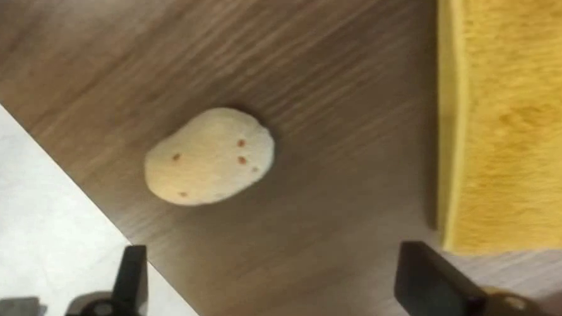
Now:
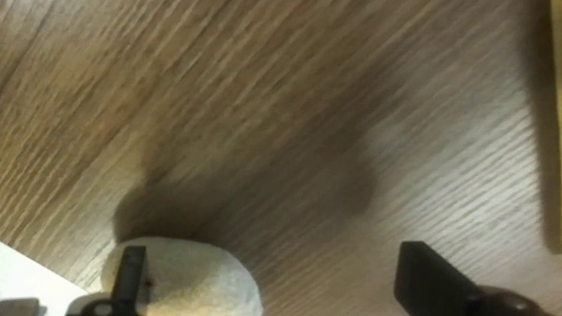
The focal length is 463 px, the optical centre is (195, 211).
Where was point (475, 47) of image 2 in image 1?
[388, 46]
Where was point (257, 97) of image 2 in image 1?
[233, 51]
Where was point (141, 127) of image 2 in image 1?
[146, 56]
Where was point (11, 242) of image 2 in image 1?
[29, 129]
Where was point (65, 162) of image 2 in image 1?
[85, 71]
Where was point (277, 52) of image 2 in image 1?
[252, 20]
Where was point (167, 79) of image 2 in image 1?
[172, 23]
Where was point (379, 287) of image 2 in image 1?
[300, 229]
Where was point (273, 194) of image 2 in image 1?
hidden
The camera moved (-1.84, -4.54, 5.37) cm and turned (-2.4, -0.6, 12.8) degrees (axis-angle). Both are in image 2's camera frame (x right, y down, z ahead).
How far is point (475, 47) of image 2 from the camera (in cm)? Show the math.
In image 1: (388, 46)
Lens distortion: small
Corrected for the turn = (388, 46) rotated by (2.4, 0.6, -12.8) degrees = (353, -17)
Disparity in x = 353 − 475 = -122 px
Pixels from centre = 353 − 195 = 158 px
Depth = (focal length × move right − pixels from centre × move ahead) / disparity = (463 × (-1.84) − 158 × 5.37) / (-122) = (-851.92 − 848.46) / (-122) = -1700.38 / (-122) = 13.9 cm
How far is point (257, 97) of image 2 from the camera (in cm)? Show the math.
In image 1: (233, 51)
Lens distortion: small
Corrected for the turn = (233, 51) rotated by (2.4, 0.6, -12.8) degrees = (199, 24)
Disparity in y = 24 − 97 = -73 px
Pixels from centre = 24 − 211 = -187 px
Depth = (focal length × move down − pixels from centre × move ahead) / disparity = (463 × (-4.54) − (-187) × 5.37) / (-73) = (-2102.02 − (-1004.19)) / (-73) = -1097.83 / (-73) = 15.0 cm
